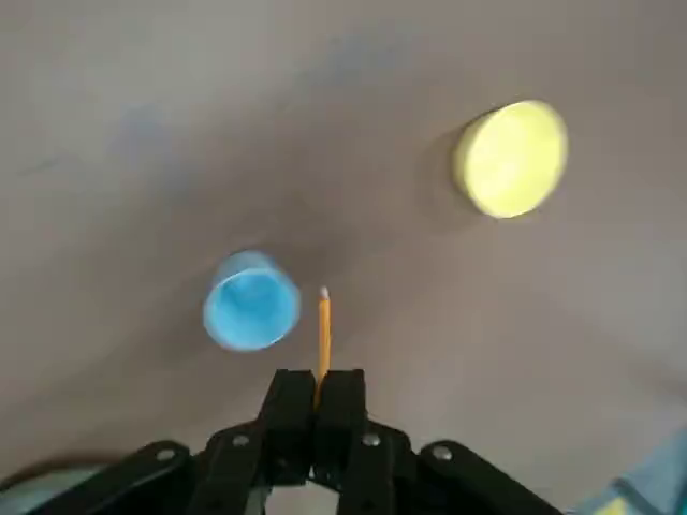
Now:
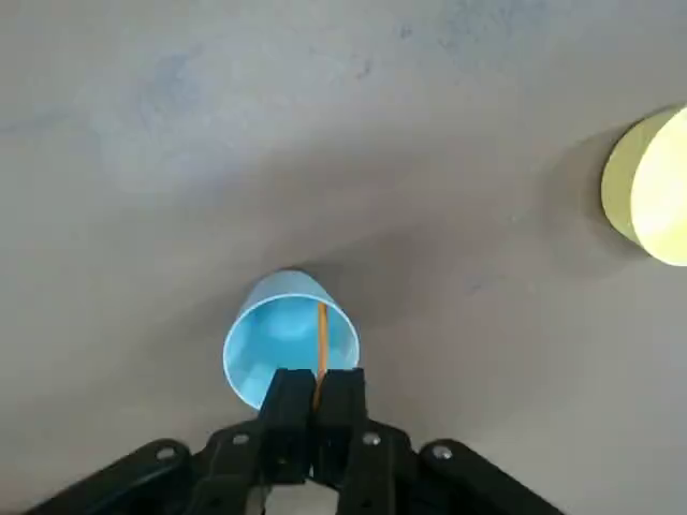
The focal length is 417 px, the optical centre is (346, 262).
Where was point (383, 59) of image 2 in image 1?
[292, 95]
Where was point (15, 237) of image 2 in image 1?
[35, 251]
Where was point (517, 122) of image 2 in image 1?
[392, 129]
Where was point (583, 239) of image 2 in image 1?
[449, 204]
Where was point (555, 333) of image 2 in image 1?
[439, 271]
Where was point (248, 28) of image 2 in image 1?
[192, 83]
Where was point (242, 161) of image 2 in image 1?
[199, 177]
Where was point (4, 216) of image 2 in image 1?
[25, 237]
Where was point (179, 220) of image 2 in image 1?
[158, 224]
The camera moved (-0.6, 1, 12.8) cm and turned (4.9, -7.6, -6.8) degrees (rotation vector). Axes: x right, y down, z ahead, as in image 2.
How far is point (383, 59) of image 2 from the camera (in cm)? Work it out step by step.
Match in image 1: (292, 95)
Lens distortion: small
With the camera's turn undone = (292, 95) rotated by (-4.9, 7.6, 6.8) degrees = (366, 134)
Disparity in y = 134 − 59 = 75 px
Pixels from centre = 134 − 262 = -128 px
Depth = (focal length × move down − pixels from centre × move ahead) / disparity = (417 × 1 − (-128) × 12.8) / 75 = (417 − (-1638.4)) / 75 = 2055.4 / 75 = 27.4 cm
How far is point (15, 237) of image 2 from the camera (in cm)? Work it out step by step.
Match in image 1: (35, 251)
Lens distortion: small
With the camera's turn undone = (35, 251) rotated by (-4.9, 7.6, 6.8) degrees = (115, 256)
Disparity in x = 115 − 15 = 100 px
Pixels from centre = 115 − 346 = -231 px
Depth = (focal length × move right − pixels from centre × move ahead) / disparity = (417 × (-0.6) − (-231) × 12.8) / 100 = (-250.2 − (-2956.8)) / 100 = 2706.6 / 100 = 27.1 cm
